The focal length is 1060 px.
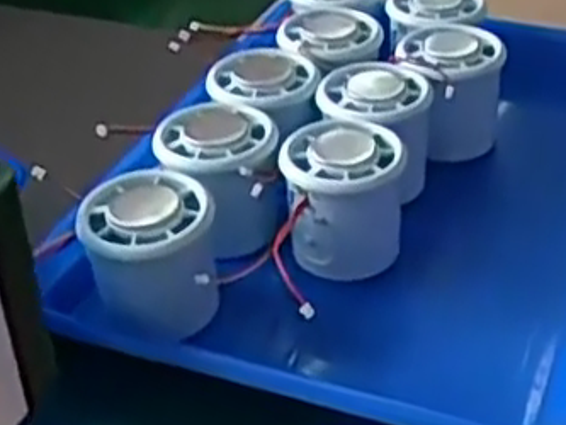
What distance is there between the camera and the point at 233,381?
408mm

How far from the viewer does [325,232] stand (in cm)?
46.9

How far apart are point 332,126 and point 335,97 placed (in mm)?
30

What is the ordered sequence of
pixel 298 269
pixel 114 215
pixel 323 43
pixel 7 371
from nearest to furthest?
pixel 7 371, pixel 114 215, pixel 298 269, pixel 323 43

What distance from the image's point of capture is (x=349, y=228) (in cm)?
46.6

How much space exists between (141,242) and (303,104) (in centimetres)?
12.4

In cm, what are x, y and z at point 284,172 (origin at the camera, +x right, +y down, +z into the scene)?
(0.1, -1.8, 46.7)

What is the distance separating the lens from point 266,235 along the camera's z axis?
18.99 inches

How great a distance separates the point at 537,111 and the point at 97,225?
281mm

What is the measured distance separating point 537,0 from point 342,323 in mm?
385

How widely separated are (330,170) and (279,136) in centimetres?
4.1

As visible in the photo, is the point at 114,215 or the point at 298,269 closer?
the point at 114,215

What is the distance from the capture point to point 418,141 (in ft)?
1.698

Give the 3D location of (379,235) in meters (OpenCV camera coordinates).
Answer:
(0.044, 0.010, 0.480)

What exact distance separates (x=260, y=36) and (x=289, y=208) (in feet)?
0.510

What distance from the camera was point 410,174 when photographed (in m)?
0.526

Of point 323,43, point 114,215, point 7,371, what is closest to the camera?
point 7,371

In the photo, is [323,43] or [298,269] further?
[323,43]

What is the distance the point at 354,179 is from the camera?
455 mm

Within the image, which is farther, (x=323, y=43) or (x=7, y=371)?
(x=323, y=43)

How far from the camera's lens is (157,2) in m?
1.192

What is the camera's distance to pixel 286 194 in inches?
18.43

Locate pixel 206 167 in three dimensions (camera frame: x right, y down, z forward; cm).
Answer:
(-3.4, -2.0, 47.1)
